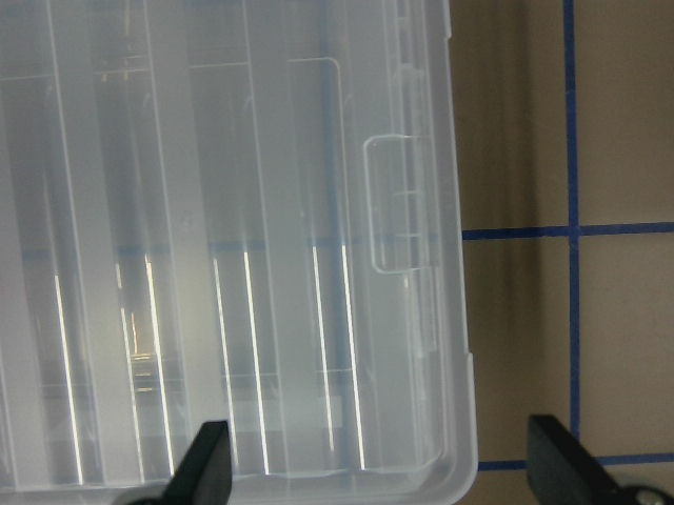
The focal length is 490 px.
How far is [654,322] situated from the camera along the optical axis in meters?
0.49

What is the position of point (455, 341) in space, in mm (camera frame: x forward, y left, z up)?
(320, -76, -58)

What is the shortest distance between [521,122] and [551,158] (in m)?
0.05

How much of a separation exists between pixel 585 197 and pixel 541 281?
0.09 meters

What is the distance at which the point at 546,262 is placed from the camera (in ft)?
1.60

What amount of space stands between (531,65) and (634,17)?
10.9 cm

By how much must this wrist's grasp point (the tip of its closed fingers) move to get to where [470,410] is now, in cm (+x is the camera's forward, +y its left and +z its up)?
(16.6, -7.6, -4.8)

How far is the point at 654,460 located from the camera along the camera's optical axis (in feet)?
1.65

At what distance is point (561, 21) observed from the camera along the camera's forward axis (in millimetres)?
469

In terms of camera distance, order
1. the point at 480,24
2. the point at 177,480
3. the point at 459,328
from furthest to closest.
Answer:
1. the point at 480,24
2. the point at 459,328
3. the point at 177,480

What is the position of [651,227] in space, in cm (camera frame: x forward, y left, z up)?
(48.4, -31.0, 2.5)

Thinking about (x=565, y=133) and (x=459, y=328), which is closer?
(x=459, y=328)

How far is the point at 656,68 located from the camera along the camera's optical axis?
472 mm

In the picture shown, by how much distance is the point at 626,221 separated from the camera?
484 millimetres

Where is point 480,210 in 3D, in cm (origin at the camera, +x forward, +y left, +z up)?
(48.3, -14.0, 4.1)

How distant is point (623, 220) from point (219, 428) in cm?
47.3

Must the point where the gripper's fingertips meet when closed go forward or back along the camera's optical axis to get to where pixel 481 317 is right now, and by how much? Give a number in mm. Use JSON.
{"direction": "forward", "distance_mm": 332}

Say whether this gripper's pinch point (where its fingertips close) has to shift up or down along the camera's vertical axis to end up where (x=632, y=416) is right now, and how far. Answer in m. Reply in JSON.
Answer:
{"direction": "down", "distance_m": 0.110}

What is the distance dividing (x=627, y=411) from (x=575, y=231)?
0.19m

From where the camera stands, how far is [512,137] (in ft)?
1.57

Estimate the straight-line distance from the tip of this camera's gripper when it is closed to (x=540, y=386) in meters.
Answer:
0.40

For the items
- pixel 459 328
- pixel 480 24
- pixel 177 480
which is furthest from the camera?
pixel 480 24

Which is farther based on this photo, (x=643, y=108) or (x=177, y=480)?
(x=643, y=108)

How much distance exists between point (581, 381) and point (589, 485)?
43.9cm

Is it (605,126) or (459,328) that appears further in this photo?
(605,126)

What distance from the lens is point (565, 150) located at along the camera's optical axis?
478 mm

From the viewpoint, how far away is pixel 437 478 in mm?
347
